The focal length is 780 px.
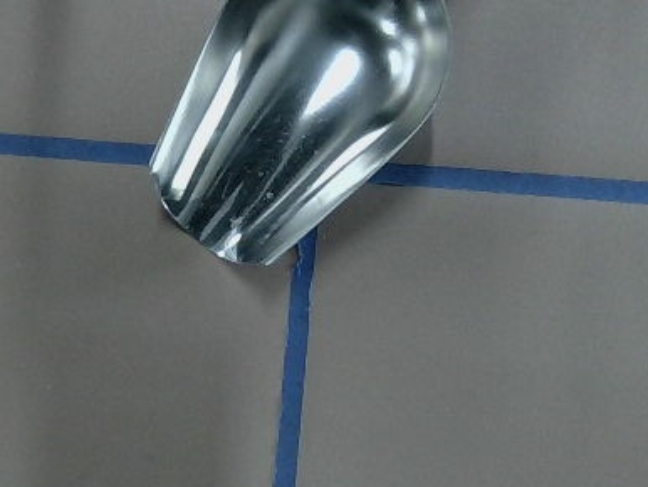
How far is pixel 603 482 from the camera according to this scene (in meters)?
0.35

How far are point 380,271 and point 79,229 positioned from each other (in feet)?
0.46

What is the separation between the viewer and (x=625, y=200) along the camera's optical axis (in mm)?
360

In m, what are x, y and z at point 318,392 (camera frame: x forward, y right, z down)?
(0.354, -0.003, 0.068)

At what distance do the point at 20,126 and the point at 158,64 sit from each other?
0.07 m

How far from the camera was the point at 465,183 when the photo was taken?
0.36 metres

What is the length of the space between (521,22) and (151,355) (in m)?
0.23

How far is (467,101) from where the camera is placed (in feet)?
1.18

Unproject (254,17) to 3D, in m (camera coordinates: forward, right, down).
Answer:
(0.328, -0.030, -0.096)

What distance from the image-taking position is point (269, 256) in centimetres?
33.9

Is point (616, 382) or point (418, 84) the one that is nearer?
point (418, 84)

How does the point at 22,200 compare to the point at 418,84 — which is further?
the point at 22,200

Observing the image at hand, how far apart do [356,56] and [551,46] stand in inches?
3.68

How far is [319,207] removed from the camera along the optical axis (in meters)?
0.34

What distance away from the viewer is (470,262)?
1.174 ft

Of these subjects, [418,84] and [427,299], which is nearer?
[418,84]

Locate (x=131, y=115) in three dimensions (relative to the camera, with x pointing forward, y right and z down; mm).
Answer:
(358, -90, -60)

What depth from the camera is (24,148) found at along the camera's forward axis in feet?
1.17

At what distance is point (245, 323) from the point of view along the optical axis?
0.35m

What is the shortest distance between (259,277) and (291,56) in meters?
0.10

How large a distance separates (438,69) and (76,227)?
0.582ft
